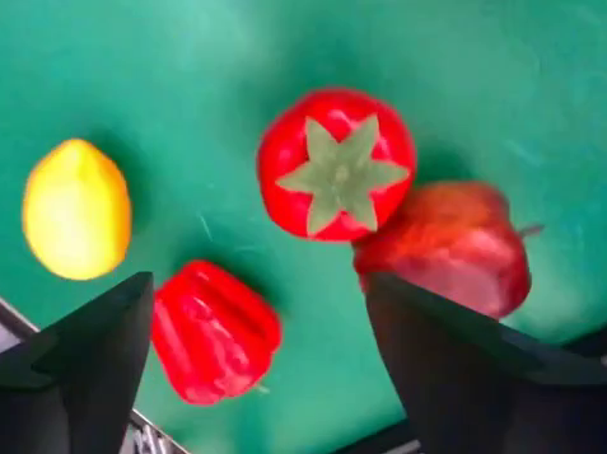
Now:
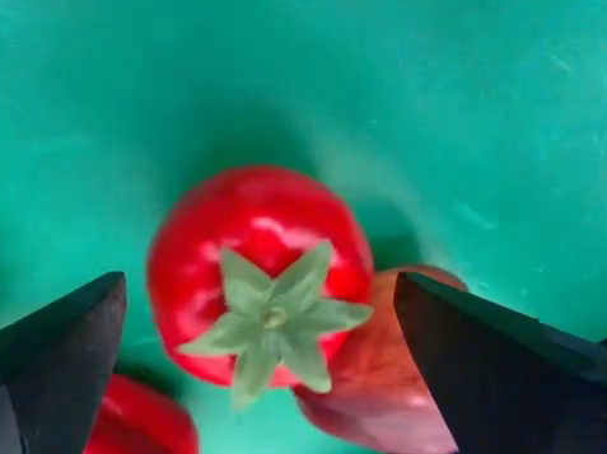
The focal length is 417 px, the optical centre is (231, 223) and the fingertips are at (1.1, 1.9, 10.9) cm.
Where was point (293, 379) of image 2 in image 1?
[352, 225]
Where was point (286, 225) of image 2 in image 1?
[351, 116]
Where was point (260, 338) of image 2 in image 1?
[330, 186]
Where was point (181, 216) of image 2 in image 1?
[283, 119]
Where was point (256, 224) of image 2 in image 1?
[331, 113]
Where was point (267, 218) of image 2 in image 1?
[339, 110]
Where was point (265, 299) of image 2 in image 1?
[334, 158]
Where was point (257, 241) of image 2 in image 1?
[331, 123]
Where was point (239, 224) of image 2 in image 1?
[320, 112]
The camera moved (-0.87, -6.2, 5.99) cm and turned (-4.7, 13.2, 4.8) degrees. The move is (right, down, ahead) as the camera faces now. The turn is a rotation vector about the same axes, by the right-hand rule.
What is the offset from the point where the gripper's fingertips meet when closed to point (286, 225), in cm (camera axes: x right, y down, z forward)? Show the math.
Match in image 1: (351, 116)
Lens distortion: small
Corrected for the turn = (351, 116) rotated by (4.7, -13.2, -4.8) degrees = (243, 78)
Disparity in y = 78 - 225 = -147 px
Pixels from centre = 78 - 223 = -145 px
Depth = (focal length × move down - pixels from centre × move ahead) / disparity = (417 × (-6.2) - (-145) × 5.99) / (-147) = (-2585.4 - (-868.55)) / (-147) = -1716.85 / (-147) = 11.7 cm
Right of the camera = (x - centre x) × depth / focal length = (286 - 231) × 11.7 / 417 = 1.5 cm
Down from the camera = (y - centre y) × depth / focal length = (225 - 223) × 11.7 / 417 = 0.1 cm
From the fingertips = (right, down, depth) - fingertips = (1.5, 0.1, 11.7) - (1.1, 1.9, 10.9) = (0.4, -1.8, 0.8) cm
Between the fingers? maybe
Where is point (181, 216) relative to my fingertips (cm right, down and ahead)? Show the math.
Match in image 1: (283, 119)
Lens distortion: small
Corrected for the turn = (283, 119) rotated by (4.7, -13.2, -4.8) degrees = (176, 82)
Disparity in y = 82 - 216 = -134 px
Pixels from centre = 82 - 223 = -141 px
Depth = (focal length × move down - pixels from centre × move ahead) / disparity = (417 × (-6.2) - (-141) × 5.99) / (-134) = (-2585.4 - (-844.59)) / (-134) = -1740.81 / (-134) = 13.0 cm
Right of the camera = (x - centre x) × depth / focal length = (181 - 231) × 13.0 / 417 = -1.6 cm
Down from the camera = (y - centre y) × depth / focal length = (216 - 223) × 13.0 / 417 = -0.2 cm
From the fingertips = (right, down, depth) - fingertips = (-1.6, -0.2, 13.0) - (1.1, 1.9, 10.9) = (-2.7, -2.1, 2.1) cm
Between the fingers? no
